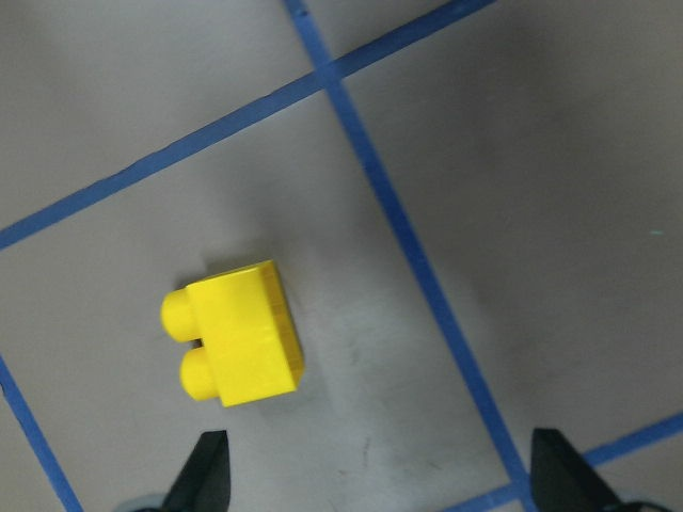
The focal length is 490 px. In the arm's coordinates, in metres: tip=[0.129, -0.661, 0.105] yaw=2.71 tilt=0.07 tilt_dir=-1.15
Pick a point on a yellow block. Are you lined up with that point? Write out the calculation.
Yellow block: pixel (248, 360)
Spot straight below the gripper: (379, 351)
Gap right in the image ≈ -0.064 m
Gap up in the image ≈ 0.005 m
Image right, in the arm's axes = (cos(yaw), sin(yaw)) = (cos(2.71), sin(2.71)) = (-0.908, 0.418)
Image up, in the arm's axes = (-sin(yaw), cos(yaw)) = (-0.418, -0.908)
Move = gap right × image right + gap up × image up = -0.064 × (-0.908, 0.418) + 0.005 × (-0.418, -0.908) = (0.056, -0.031) m
New position = tip + move = (0.129, -0.661) + (0.056, -0.031) = (0.185, -0.692) m
Distance to move = √(0.056² + (-0.031)²) = 0.064 m
Lined up (within 0.02 m)? 0.064 ≥ 0.02, so no
